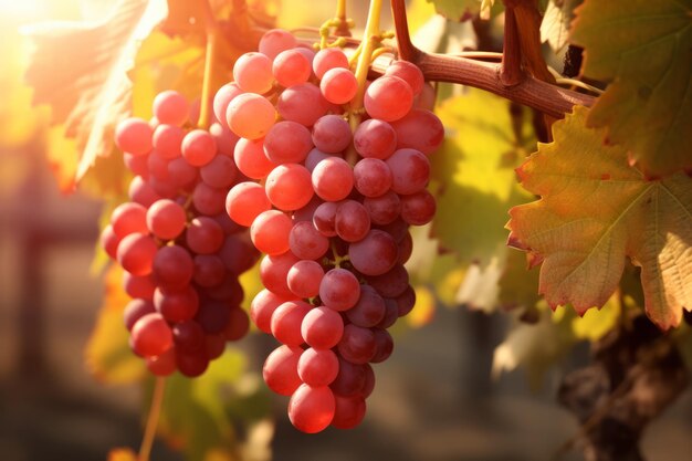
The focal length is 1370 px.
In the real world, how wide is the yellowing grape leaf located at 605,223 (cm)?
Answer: 10.1
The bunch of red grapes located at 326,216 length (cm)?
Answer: 17.2
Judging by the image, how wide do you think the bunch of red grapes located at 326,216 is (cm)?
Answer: 9.3
